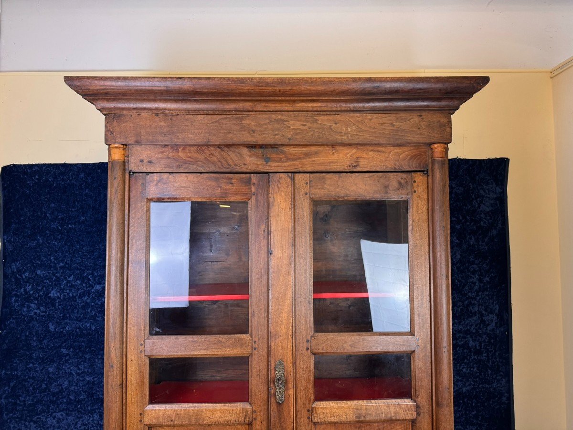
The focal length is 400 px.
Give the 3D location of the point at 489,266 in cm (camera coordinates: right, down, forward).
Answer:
(98, 25, 196)

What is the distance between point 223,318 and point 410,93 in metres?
1.02

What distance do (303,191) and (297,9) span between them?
1.17 metres

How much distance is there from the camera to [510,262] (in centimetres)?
197

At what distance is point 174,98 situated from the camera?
1392 mm

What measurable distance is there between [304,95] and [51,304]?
1.56m

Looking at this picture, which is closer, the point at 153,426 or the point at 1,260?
the point at 153,426

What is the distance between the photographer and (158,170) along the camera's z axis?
1421 mm

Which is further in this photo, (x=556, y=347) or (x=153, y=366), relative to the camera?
(x=556, y=347)

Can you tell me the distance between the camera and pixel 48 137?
202 cm

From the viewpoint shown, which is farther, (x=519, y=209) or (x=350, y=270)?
(x=519, y=209)

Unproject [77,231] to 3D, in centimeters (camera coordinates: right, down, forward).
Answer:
(-102, 8, 197)

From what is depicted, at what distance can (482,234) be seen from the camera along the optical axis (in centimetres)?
197

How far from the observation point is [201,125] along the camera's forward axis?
4.68 ft

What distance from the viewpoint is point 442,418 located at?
1.38 m

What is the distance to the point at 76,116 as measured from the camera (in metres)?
2.03

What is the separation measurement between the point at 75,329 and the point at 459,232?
1913mm

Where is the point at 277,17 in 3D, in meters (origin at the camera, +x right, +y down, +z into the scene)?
(-0.05, -1.01, 2.08)

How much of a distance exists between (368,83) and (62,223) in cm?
157

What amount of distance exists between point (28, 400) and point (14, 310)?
43 centimetres

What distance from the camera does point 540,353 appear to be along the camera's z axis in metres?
1.95
